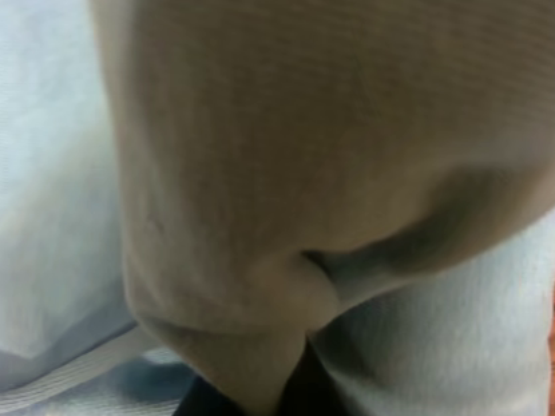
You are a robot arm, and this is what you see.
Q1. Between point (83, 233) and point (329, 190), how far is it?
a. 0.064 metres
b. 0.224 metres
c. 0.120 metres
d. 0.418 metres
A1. a

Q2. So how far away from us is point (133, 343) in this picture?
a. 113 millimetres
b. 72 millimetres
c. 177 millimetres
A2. a

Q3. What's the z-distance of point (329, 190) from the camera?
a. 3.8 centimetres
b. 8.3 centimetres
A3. b

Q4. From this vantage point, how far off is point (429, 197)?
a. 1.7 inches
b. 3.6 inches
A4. b

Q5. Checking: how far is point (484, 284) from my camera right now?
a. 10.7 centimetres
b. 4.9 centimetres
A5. a

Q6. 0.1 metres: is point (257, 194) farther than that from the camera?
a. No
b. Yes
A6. a

